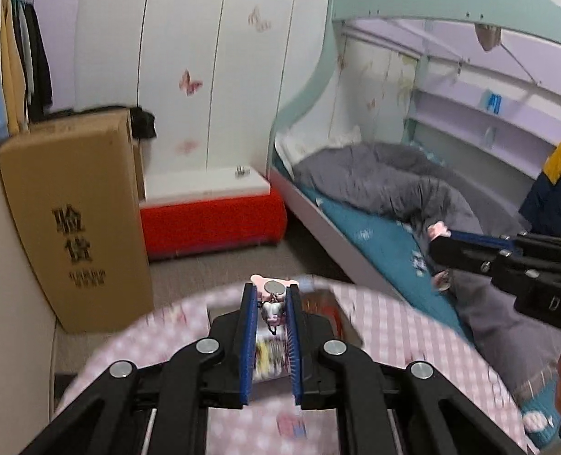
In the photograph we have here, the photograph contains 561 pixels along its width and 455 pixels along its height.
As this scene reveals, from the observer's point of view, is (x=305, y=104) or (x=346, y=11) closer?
(x=346, y=11)

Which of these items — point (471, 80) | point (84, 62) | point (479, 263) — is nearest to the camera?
point (479, 263)

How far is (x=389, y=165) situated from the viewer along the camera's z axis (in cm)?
148.5

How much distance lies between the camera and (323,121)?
1717mm

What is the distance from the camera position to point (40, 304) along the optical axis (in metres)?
0.77

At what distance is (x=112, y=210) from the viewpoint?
778mm

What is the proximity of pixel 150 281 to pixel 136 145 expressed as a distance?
610 millimetres

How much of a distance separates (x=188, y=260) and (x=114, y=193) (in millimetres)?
778

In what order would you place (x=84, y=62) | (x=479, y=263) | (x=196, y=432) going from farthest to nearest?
(x=84, y=62) > (x=479, y=263) > (x=196, y=432)

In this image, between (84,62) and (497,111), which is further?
(497,111)

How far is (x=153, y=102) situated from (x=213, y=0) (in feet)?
2.06

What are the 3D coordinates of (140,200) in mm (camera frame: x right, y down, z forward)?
(-644, -126, 1196)

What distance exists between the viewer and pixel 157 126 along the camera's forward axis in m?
1.33

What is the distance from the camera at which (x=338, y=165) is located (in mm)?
1451

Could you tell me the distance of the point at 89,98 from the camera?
3.513 feet

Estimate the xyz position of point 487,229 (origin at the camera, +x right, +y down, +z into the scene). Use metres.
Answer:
(0.946, 0.012, 1.044)

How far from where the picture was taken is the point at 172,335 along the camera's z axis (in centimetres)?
31.3

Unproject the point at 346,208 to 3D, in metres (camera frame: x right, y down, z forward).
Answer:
(0.303, -0.086, 1.273)

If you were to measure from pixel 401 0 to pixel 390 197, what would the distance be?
930 mm

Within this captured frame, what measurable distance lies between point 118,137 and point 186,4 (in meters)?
0.92

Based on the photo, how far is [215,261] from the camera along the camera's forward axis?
1504 millimetres

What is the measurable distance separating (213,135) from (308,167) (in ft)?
1.84

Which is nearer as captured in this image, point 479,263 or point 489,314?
point 479,263
